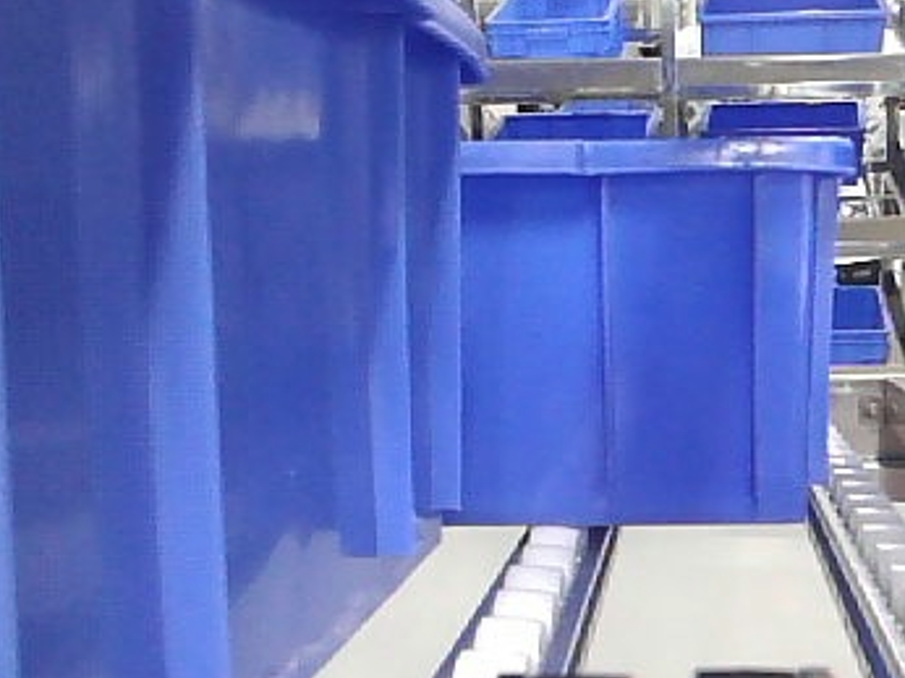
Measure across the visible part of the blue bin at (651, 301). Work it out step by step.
Actual span ≈ 17.0 cm
Opposite edges: (651, 142), (651, 522)
Span in the image = 522 - 142 = 380 px
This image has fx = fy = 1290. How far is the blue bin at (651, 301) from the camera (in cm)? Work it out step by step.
Distance = focal length × actual span / span in the image = 1290 × 17.0 / 380 = 57.7 cm
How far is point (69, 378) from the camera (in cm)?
20.9
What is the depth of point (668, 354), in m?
0.576
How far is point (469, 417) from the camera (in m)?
0.579
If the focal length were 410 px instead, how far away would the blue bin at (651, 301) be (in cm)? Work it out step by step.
Distance = focal length × actual span / span in the image = 410 × 17.0 / 380 = 18.3 cm
